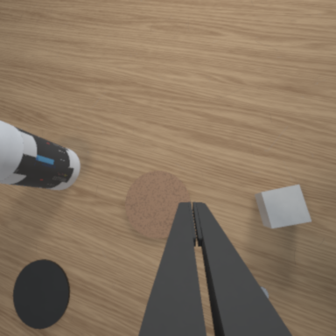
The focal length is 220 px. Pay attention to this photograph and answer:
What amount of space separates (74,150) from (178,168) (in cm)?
17.1

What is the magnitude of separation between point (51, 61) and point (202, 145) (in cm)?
31.5

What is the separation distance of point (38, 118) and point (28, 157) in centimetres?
16.3

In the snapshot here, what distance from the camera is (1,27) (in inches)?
17.01

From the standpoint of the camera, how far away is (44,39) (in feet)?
1.328

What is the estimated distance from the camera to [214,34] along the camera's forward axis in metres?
0.340

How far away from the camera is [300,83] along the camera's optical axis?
302mm

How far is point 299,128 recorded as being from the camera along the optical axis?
0.957 ft

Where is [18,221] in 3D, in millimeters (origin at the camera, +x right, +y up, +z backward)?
(-239, -85, -347)

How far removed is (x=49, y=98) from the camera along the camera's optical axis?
14.90 inches

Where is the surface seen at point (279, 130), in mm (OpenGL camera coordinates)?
(149, 51, -296)

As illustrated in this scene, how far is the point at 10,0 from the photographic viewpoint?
0.441 metres

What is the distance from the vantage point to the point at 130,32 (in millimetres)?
371

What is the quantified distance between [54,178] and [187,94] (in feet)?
0.743

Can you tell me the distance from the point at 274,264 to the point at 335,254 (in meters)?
0.069

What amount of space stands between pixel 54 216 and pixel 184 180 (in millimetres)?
209

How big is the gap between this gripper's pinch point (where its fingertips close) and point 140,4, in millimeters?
405

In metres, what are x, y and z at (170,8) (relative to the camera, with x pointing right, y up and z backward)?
(0.003, 0.263, -0.363)

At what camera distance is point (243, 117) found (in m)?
0.308
